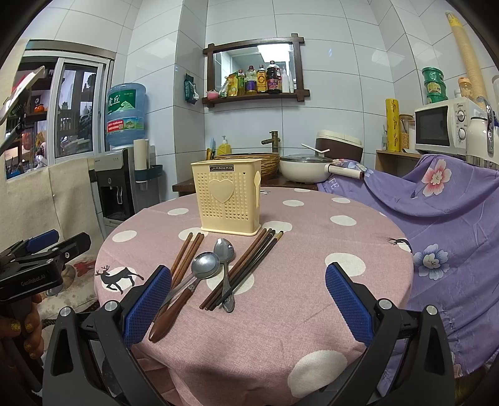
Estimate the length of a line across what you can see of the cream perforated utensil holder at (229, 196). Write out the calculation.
Physical span ~ 15.9 cm
Opposite edges: (226, 159), (226, 233)
Span in pixels = 233 - 159 = 74 px
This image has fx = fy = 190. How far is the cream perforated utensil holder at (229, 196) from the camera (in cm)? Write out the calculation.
Distance = focal length * physical span / span in pixels = 190 * 15.9 / 74 = 40.8 cm
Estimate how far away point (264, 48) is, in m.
1.06
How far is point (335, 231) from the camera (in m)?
0.40
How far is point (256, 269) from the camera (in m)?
0.29
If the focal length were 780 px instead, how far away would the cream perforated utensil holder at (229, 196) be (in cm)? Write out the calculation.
Distance = focal length * physical span / span in pixels = 780 * 15.9 / 74 = 167.6 cm
